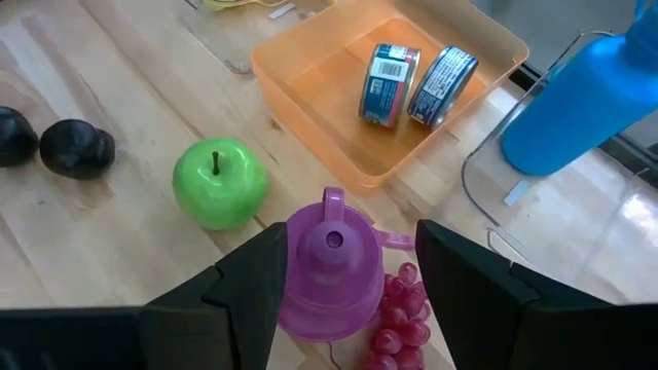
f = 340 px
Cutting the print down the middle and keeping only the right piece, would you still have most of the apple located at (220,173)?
no
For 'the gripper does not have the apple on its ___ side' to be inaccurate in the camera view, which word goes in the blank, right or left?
left
